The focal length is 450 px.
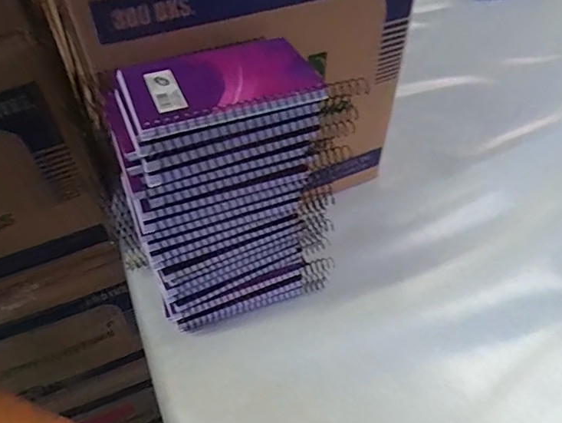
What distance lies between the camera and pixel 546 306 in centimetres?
46.3

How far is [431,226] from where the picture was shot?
21.36 inches

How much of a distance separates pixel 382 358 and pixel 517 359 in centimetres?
12.4

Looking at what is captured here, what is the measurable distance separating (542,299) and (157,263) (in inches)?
15.31

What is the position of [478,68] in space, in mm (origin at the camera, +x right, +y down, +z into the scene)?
(441, -317, 1014)

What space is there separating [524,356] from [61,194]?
520 millimetres

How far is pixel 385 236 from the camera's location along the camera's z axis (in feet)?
1.700

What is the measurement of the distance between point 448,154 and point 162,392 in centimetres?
53.2

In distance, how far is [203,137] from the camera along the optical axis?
0.300 m

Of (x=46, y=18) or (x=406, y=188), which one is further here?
(x=406, y=188)

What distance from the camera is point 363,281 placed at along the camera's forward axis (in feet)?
1.555

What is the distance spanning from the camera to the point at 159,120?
0.288 meters

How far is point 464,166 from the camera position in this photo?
2.013 ft

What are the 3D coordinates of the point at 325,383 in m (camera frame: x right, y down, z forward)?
(0.039, 0.152, 0.399)

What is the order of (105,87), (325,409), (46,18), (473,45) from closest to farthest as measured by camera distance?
(105,87) → (325,409) → (46,18) → (473,45)

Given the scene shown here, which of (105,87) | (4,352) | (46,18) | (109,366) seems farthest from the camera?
(109,366)

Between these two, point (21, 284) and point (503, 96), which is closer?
point (21, 284)

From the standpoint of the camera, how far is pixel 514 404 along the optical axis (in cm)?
38.8

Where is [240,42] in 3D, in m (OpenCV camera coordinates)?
(-0.033, -0.136, 0.368)

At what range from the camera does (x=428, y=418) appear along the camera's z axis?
380 mm

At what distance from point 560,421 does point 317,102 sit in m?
0.335

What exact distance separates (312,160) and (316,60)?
11.5cm
